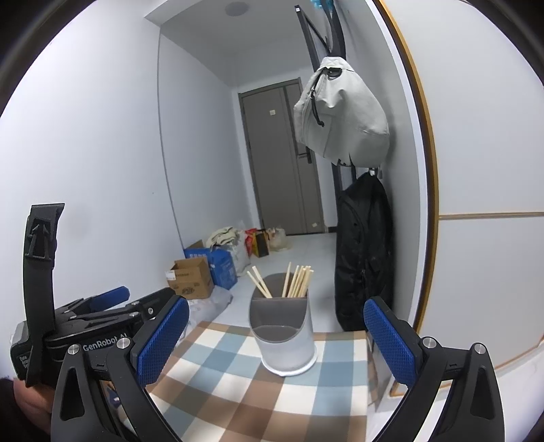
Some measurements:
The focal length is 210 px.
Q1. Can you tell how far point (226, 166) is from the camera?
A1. 218 cm

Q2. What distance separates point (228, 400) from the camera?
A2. 29 cm

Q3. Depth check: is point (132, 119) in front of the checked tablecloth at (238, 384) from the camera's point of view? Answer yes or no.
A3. no

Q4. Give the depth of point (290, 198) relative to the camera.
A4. 260 cm

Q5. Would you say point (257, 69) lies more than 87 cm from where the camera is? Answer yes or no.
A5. yes

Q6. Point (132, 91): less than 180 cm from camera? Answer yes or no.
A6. yes

